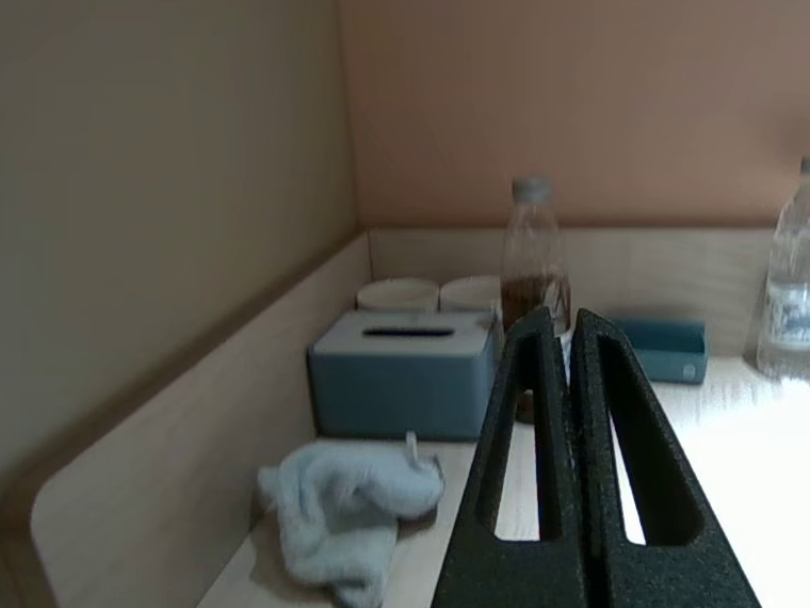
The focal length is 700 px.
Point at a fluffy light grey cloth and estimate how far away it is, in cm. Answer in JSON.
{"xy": [344, 488], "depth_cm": 48.1}
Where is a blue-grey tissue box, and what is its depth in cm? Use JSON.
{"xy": [401, 365], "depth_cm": 60.4}
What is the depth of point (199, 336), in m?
0.479
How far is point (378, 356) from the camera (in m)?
0.604
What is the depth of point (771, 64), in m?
0.680
